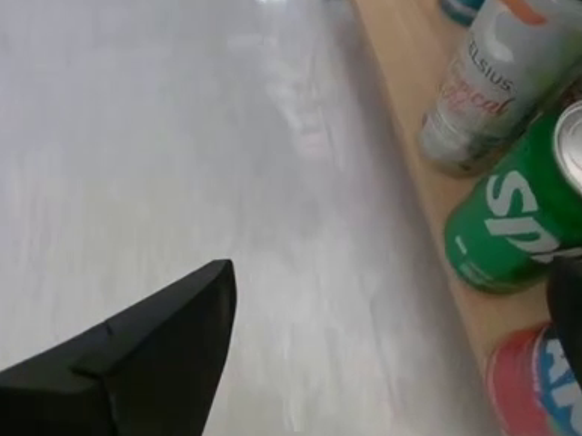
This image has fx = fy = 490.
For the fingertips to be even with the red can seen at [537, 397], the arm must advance 84mm.
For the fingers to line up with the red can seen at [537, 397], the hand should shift 77mm to the right.
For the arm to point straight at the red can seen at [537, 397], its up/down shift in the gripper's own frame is 105mm down.
